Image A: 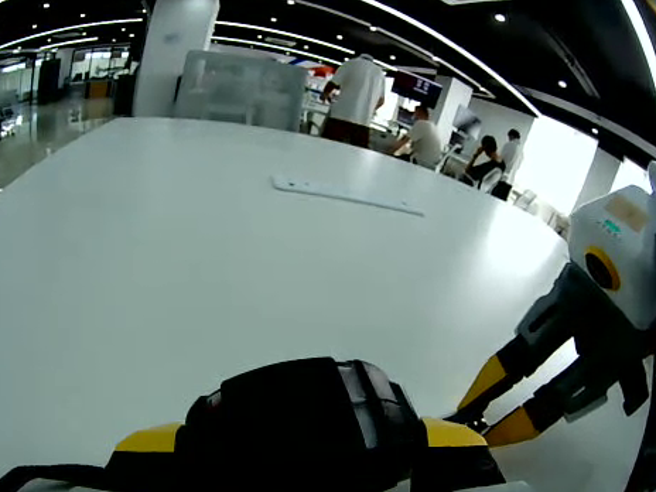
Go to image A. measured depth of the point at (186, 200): 335 millimeters.
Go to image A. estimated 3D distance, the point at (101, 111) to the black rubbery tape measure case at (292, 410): 5463 millimeters.
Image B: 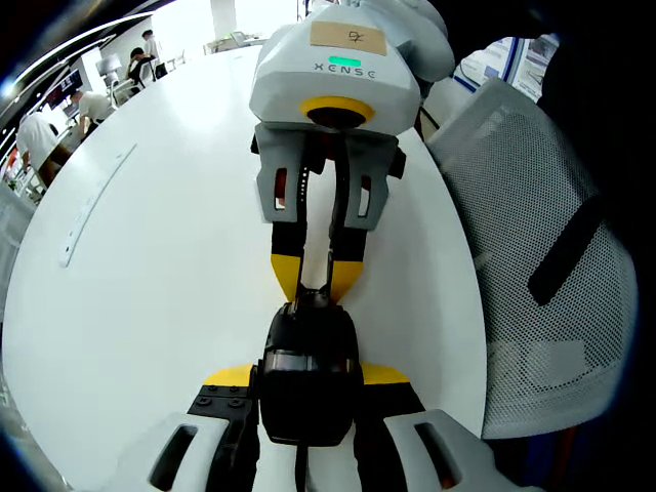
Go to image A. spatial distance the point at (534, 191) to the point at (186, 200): 5798 millimeters.
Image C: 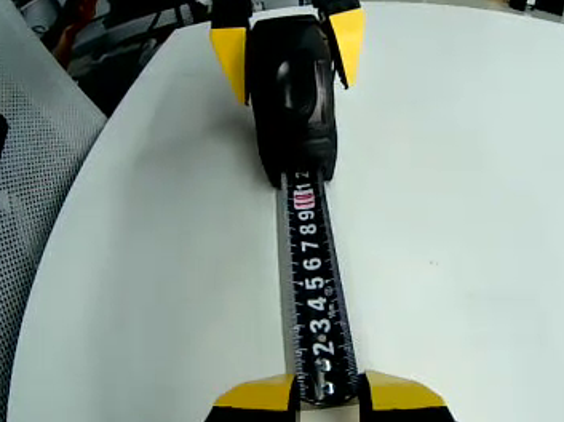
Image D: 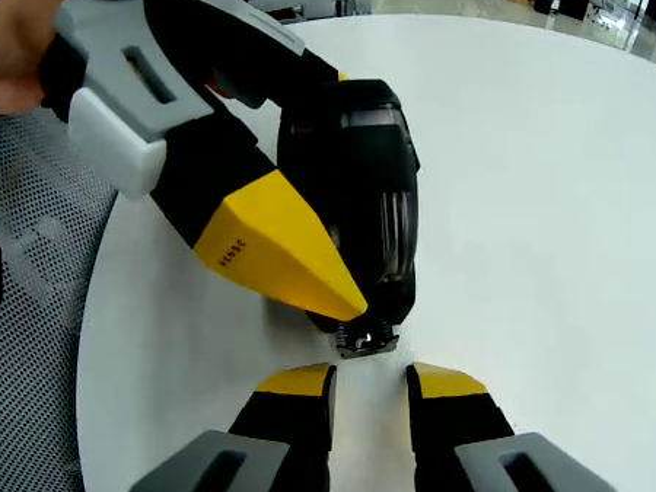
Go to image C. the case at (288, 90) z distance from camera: 161 millimeters.
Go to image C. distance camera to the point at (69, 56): 809 millimeters.
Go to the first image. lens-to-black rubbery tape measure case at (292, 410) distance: 70 millimeters.
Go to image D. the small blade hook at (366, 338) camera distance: 118 millimeters.
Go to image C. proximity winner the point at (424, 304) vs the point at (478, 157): The point at (424, 304).
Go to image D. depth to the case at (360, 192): 84 millimeters.
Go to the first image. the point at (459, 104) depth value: 5001 millimeters.
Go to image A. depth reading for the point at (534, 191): 4465 millimeters.
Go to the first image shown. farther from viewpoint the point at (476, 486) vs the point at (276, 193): The point at (276, 193).
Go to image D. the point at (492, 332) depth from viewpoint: 126 millimeters.
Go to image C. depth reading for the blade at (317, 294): 138 millimeters.
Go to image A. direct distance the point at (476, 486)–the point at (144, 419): 151 millimeters.
